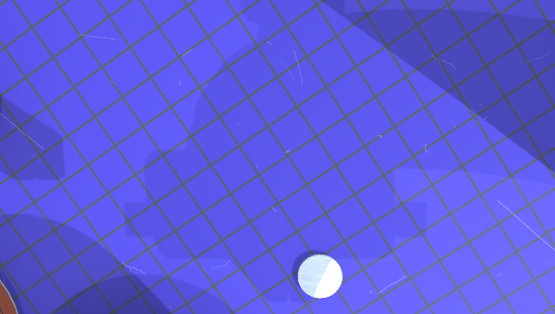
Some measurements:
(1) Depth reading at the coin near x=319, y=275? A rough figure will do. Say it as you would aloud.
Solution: two hundred ten millimetres
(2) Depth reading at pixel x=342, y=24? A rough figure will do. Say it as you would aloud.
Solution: two hundred six millimetres
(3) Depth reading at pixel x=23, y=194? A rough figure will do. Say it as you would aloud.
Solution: two hundred twenty-four millimetres
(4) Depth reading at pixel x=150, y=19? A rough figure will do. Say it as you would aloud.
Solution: two hundred fourteen millimetres
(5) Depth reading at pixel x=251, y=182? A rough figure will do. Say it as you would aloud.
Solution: two hundred thirteen millimetres
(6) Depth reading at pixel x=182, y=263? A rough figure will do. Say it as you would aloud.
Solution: two hundred eighteen millimetres
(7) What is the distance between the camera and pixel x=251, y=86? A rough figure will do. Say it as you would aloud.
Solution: two hundred eleven millimetres
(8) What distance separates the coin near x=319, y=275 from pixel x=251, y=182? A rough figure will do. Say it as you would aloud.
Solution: fifty-three millimetres
